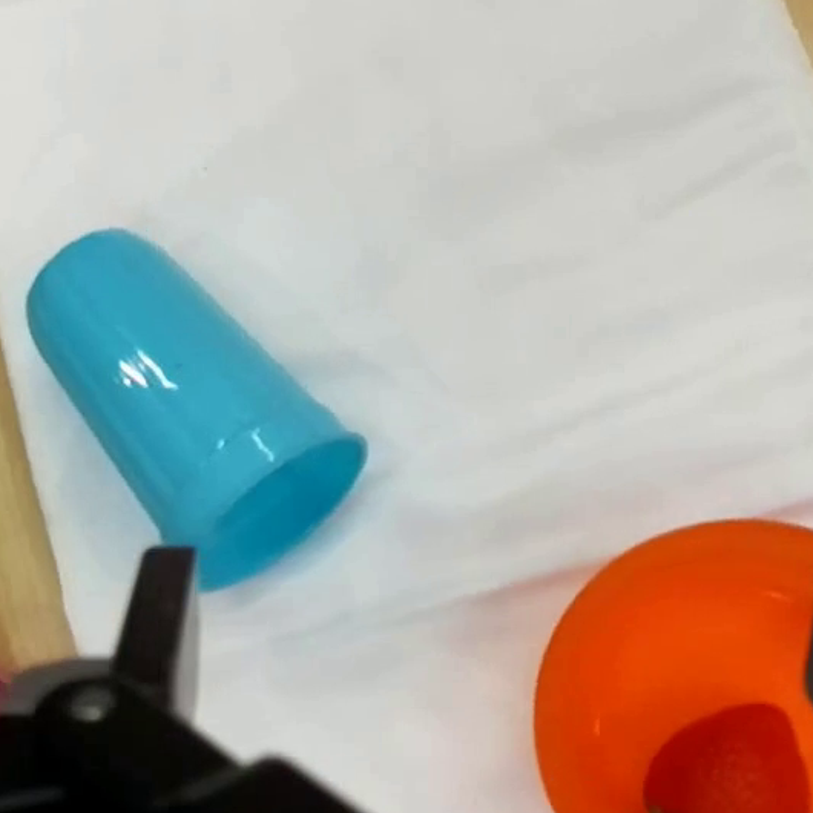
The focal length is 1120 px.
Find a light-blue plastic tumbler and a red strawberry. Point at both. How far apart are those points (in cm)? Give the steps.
Light-blue plastic tumbler: pixel (183, 398), depth ≈ 35.7 cm
Red strawberry: pixel (727, 781), depth ≈ 33.9 cm
Offset in the image plane ≈ 20.3 cm
Depth offset = 35.7 − 33.9 = 1.8 cm
Distance = √(offset in the image plane² + depth offset²) = √(20.3² + 1.8²) = 20.4 cm
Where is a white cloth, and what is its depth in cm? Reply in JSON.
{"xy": [490, 151], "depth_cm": 40.8}
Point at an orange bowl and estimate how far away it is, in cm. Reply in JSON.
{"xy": [681, 635], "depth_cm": 34.5}
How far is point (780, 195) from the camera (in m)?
0.381
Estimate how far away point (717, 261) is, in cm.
38.3
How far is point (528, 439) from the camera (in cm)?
39.1
